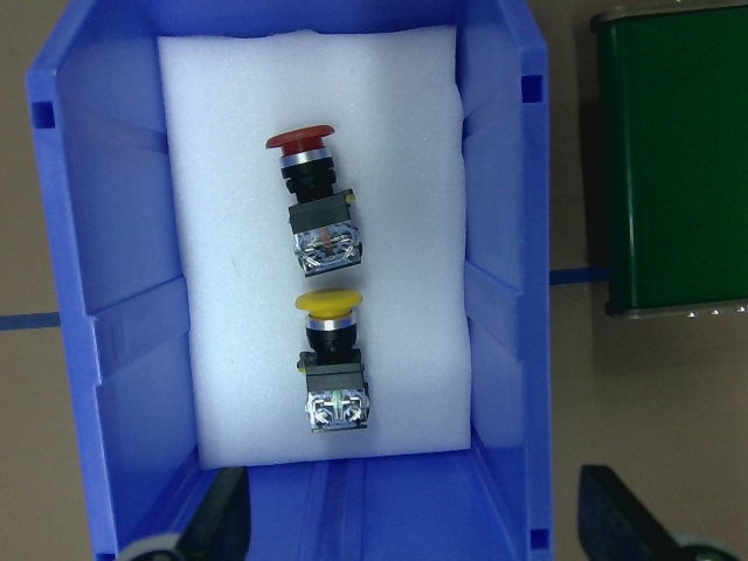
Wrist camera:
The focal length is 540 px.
### Given the gripper's current pointing direction, how far ahead of the fingertips is the blue bin at pixel (476, 503), in cm? Roughly is fine.
13 centimeters

### Before grasping the white foam at pixel (382, 88), what lateral and vertical alignment move is needed, in cm? Roughly is fine.
left: 1 centimeter, then up: 15 centimeters

### Robot, how far up or down in your own frame do you need to shift to line up with the blue bin at pixel (476, 503), in cm? Roughly is fine.
down: 8 centimeters

